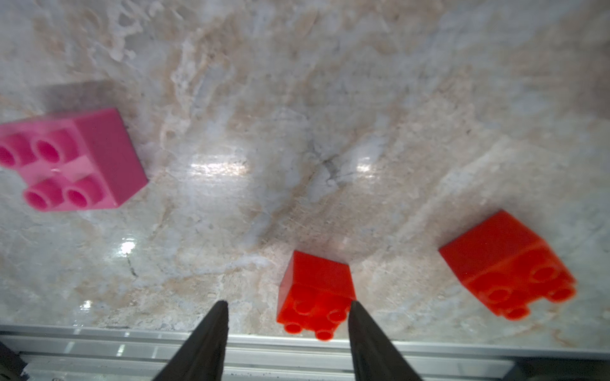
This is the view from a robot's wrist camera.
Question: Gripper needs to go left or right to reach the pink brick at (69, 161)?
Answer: left

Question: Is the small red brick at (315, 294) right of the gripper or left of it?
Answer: right

